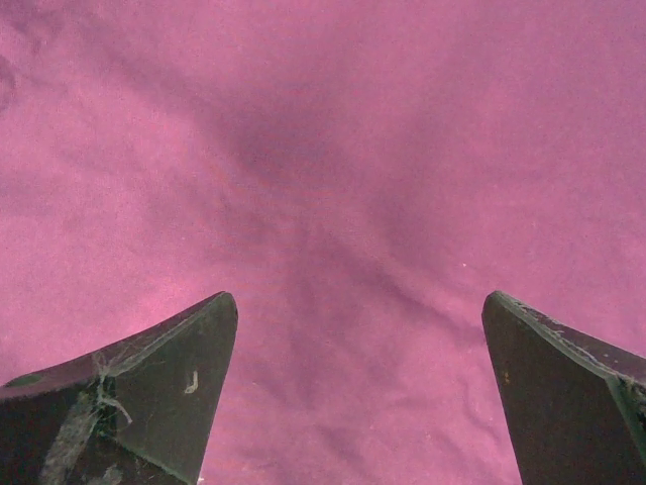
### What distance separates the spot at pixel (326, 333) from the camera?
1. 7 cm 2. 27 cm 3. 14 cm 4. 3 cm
2. 27 cm

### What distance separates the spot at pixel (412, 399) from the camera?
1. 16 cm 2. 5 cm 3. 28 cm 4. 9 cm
3. 28 cm

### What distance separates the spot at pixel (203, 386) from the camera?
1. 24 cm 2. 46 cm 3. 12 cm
3. 12 cm

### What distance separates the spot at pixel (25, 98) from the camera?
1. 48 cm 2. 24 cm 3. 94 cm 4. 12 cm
2. 24 cm

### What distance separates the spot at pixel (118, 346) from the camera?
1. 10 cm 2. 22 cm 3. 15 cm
1. 10 cm

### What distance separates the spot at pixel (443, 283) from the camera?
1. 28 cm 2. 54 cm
1. 28 cm

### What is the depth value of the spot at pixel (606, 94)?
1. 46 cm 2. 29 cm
2. 29 cm

